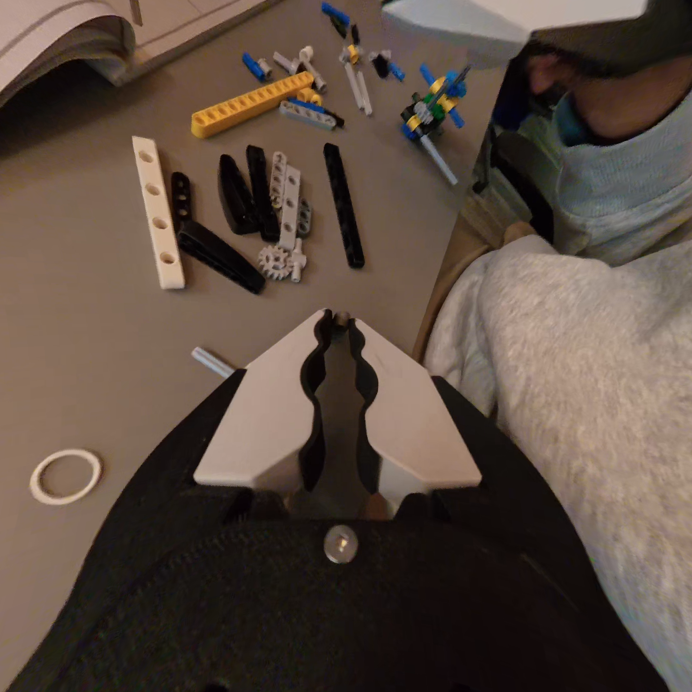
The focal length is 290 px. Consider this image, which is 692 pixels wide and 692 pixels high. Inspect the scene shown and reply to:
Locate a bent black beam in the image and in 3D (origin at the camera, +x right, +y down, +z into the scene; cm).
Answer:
[209,236], at (-5.8, -4.7, 12.4)

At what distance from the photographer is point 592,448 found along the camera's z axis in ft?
0.374

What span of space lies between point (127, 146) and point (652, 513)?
0.251 meters

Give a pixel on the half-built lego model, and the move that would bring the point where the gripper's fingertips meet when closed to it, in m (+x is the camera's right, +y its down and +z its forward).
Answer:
[432,106], offset (0.070, -0.178, 0.081)

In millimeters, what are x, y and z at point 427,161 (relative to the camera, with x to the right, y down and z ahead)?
(72, -164, 257)

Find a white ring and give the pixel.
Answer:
[66, 476]

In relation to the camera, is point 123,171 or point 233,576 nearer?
point 233,576

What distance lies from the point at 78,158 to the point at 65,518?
0.449ft

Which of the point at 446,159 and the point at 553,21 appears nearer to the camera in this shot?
the point at 553,21

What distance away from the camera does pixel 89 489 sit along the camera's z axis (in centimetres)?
9.6

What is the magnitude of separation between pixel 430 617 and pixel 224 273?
138 millimetres

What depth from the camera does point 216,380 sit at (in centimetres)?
12.5

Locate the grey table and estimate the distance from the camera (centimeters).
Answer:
(75, 355), 10.4 centimeters

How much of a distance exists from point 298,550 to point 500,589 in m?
0.032

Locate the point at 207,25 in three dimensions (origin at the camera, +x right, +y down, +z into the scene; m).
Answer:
(-0.079, -0.183, 0.166)

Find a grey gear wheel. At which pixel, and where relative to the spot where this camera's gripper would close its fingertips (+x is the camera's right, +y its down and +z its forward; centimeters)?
[274, 261], offset (-3.7, -2.9, -0.4)

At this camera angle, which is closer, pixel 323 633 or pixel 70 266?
pixel 323 633

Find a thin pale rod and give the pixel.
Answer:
(211, 362)

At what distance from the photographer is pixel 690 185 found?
19.1 centimetres

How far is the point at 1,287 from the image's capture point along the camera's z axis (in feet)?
0.323

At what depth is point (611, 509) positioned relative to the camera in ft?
0.328

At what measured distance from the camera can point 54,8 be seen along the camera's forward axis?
0.102m

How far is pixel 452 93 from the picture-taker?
0.237 metres
